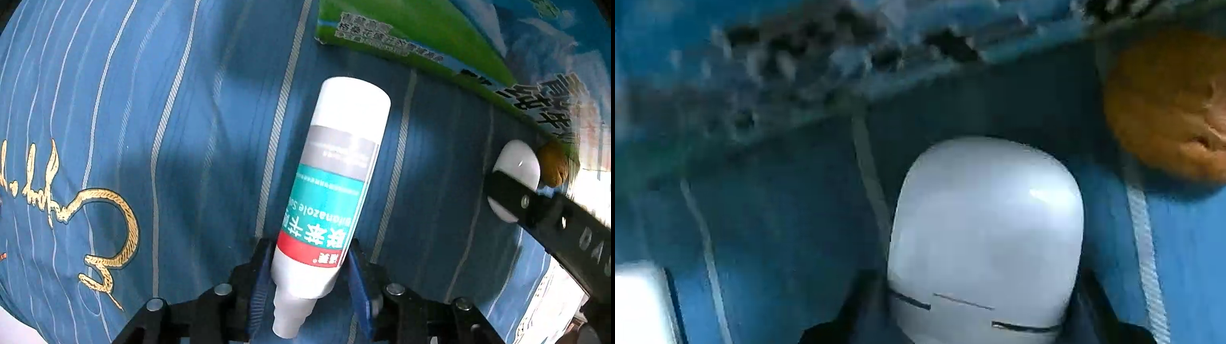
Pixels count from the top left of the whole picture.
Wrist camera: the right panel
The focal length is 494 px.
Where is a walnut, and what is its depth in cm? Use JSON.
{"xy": [1194, 114], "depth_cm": 9.2}
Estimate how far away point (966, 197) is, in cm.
9.7
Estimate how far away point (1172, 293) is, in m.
0.11
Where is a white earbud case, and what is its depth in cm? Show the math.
Pixel: (982, 250)
Edges: (890, 237), (1078, 268)
Size in the image = sqrt((1078 - 890)^2 + (268 - 237)^2) = 191 px
Real size ≈ 3.9 cm
Depth = focal length * real size / size in the image = 494 * 3.9 / 191 = 10.1 cm
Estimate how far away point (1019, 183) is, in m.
0.10
